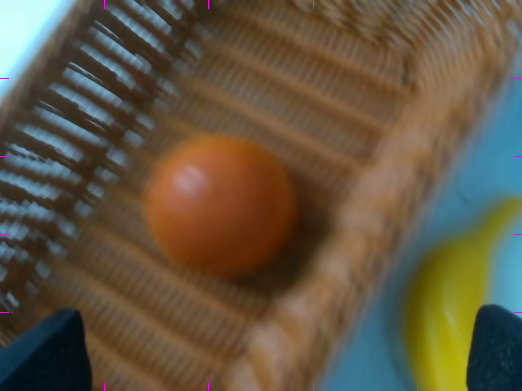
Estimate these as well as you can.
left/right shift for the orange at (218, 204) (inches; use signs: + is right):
-0.8
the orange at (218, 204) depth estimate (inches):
8.7
